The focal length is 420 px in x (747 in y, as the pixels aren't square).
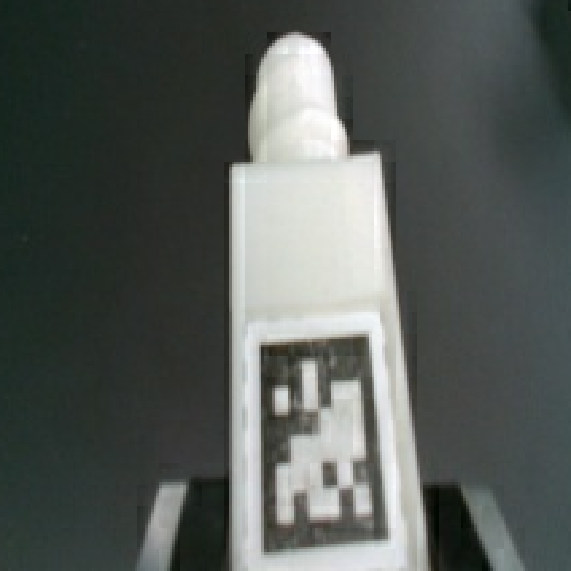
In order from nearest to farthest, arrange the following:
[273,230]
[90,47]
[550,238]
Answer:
[273,230] < [550,238] < [90,47]

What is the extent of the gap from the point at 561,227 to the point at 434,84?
2.37 inches

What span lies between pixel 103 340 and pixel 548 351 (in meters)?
0.182

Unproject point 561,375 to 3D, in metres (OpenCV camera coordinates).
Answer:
(0.109, 0.020, 0.167)

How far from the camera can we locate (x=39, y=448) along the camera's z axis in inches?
7.12

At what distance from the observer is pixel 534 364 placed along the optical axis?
16.8 cm

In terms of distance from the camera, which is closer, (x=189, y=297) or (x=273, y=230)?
(x=273, y=230)

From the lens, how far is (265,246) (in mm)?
80

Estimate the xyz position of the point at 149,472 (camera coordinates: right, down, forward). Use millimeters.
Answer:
(-56, 43, 177)

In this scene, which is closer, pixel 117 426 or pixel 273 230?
pixel 273 230

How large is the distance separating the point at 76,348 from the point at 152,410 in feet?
0.119

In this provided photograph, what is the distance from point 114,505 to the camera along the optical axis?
177mm

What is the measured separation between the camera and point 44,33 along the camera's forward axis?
19.5 centimetres

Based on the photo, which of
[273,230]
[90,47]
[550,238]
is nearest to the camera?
[273,230]

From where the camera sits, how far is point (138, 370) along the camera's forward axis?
0.180m

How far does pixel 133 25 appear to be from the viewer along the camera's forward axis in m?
0.192

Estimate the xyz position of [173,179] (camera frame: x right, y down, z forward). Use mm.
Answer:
(-48, -26, 185)

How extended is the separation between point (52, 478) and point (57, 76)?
0.099 m

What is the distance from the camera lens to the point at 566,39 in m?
0.177

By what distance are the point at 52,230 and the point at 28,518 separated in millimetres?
69

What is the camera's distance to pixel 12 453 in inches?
7.15

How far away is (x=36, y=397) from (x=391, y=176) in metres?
0.159

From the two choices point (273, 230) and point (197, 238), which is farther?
point (197, 238)
